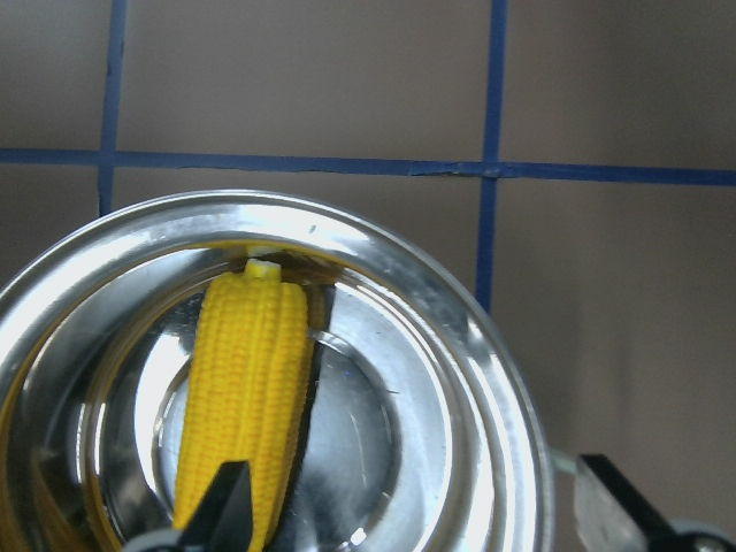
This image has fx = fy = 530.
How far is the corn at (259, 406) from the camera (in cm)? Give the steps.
Real span ≈ 5.8 cm
Edge pixels: (188, 395), (301, 413)
Span in pixels = √((301 - 188)² + (413 - 395)²) = 114 px
Depth = focal length × real span / span in pixels = 530 × 5.8 / 114 = 27.0 cm
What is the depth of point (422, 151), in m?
0.333
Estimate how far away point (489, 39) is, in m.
0.335
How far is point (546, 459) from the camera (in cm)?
21.9
